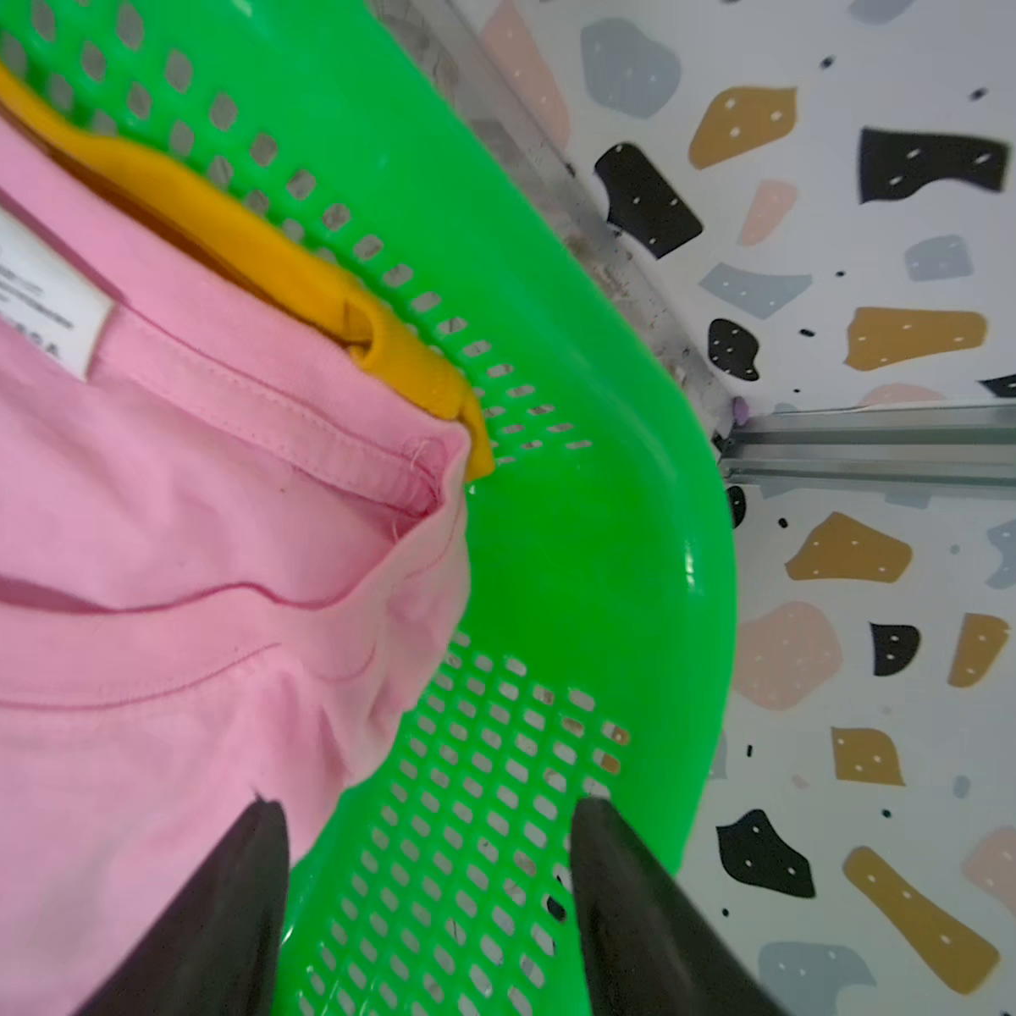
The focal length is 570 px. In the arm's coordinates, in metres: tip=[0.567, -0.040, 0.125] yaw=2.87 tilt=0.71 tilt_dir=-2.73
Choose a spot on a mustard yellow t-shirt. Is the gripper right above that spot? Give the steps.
Mustard yellow t-shirt: pixel (142, 178)
Where the gripper would land: (333, 734)
Gap right in the image ≈ -0.040 m
Gap up in the image ≈ 0.102 m
Image right, in the arm's axes = (cos(yaw), sin(yaw)) = (cos(2.87), sin(2.87)) = (-0.963, 0.268)
Image up, in the arm's axes = (-sin(yaw), cos(yaw)) = (-0.268, -0.963)
Move = gap right · image right + gap up · image up = -0.040 · (-0.963, 0.268) + 0.102 · (-0.268, -0.963) = (0.011, -0.109) m
New position = tip + move = (0.567, -0.040) + (0.011, -0.109) = (0.578, -0.149) m
Length of the move = √(0.011² + (-0.109)²) = 0.110 m
Lined up (within 0.02 m)? 0.110 ≥ 0.02, so no
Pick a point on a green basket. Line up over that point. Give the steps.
Green basket: pixel (577, 692)
Where the gripper would land: (333, 734)
Gap right in the image ≈ 0.075 m
Gap up in the image ≈ -0.004 m
Image right, in the arm's axes = (cos(yaw), sin(yaw)) = (cos(2.87), sin(2.87)) = (-0.963, 0.268)
Image up, in the arm's axes = (-sin(yaw), cos(yaw)) = (-0.268, -0.963)
Move = gap right · image right + gap up · image up = 0.075 · (-0.963, 0.268) + (-0.004) · (-0.268, -0.963) = (-0.071, 0.024) m
New position = tip + move = (0.567, -0.040) + (-0.071, 0.024) = (0.496, -0.016) m
Length of the move = √((-0.071)² + 0.024²) = 0.075 m
Lined up already (within 0.02 m)? 0.075 ≥ 0.02, so no
